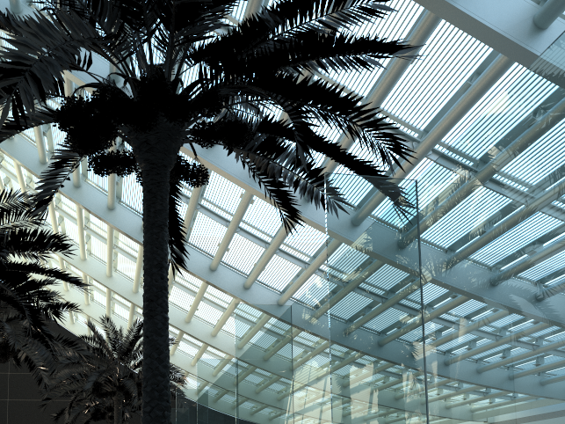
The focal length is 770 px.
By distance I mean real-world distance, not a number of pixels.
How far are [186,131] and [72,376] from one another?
17.2 metres

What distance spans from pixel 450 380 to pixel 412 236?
86 centimetres

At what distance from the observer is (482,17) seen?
8306mm

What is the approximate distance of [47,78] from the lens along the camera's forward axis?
5848mm

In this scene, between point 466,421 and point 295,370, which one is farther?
point 295,370

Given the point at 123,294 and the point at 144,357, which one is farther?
the point at 123,294

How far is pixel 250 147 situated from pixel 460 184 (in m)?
5.03

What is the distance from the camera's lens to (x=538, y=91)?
3.07 m

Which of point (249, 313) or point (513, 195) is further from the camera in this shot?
point (249, 313)

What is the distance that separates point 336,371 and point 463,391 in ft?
2.14

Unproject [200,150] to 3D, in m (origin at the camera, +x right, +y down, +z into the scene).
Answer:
(-1.41, -1.01, 13.78)

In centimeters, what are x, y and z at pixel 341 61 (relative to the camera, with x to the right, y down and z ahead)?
(62, -152, 845)

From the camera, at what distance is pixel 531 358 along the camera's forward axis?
2.88 metres

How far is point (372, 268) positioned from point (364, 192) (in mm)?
412

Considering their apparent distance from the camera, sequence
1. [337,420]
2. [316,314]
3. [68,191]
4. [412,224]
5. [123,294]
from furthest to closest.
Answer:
[123,294] → [68,191] → [316,314] → [412,224] → [337,420]

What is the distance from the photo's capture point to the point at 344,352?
12.4 ft

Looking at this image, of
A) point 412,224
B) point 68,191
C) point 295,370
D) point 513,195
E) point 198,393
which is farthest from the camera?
point 68,191

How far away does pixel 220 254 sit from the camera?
18.2 m

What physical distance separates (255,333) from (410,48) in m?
2.65

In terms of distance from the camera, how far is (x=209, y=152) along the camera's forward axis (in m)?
13.8

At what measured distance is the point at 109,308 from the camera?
2888cm

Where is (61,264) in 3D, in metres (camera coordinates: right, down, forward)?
(-7.72, 1.84, 27.14)

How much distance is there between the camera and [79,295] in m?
30.5
